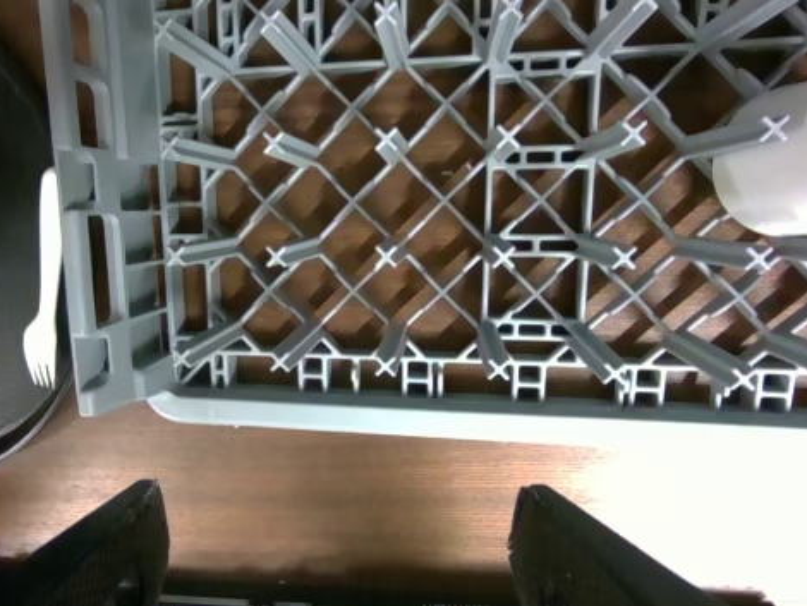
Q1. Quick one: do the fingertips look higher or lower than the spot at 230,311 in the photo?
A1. lower

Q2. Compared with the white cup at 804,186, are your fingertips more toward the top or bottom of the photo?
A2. bottom

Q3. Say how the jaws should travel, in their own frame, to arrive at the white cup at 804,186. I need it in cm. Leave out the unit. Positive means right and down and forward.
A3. (+19.2, -2.2, +15.9)

